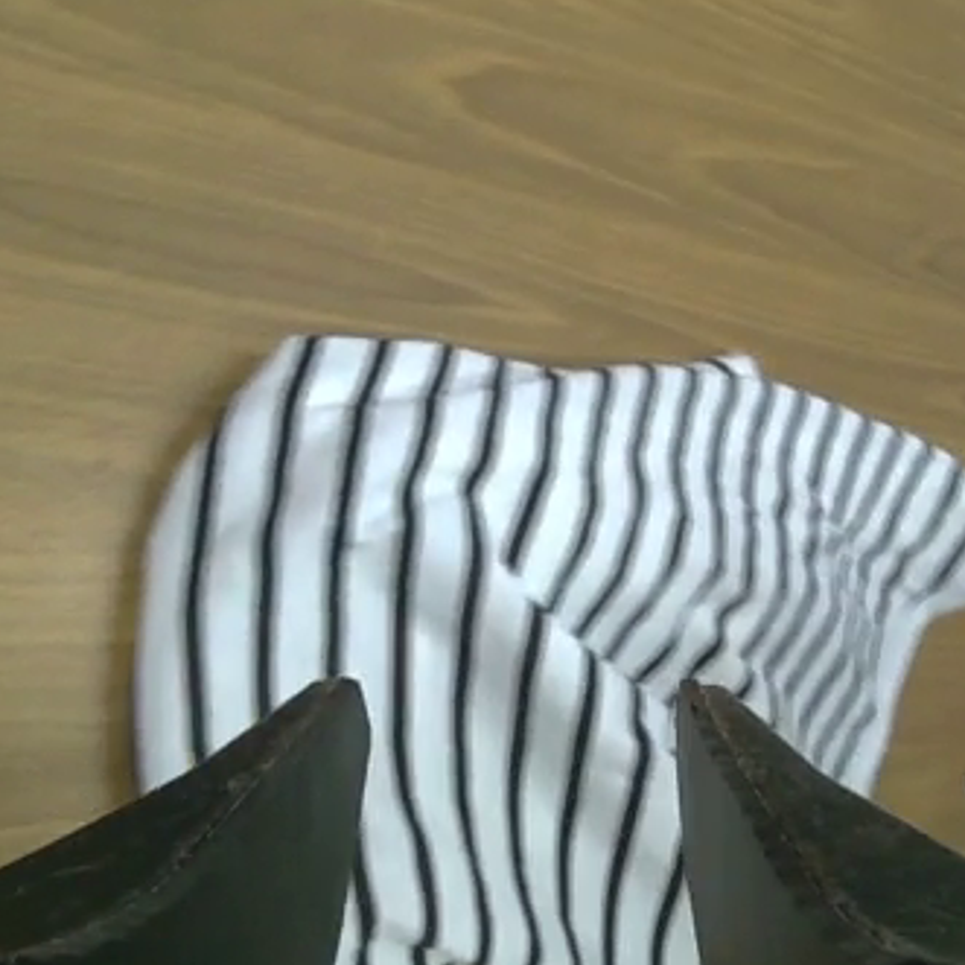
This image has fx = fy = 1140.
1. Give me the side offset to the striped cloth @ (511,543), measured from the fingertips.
Left by 9 millimetres
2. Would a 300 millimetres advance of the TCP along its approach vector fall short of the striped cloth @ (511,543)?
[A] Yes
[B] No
B
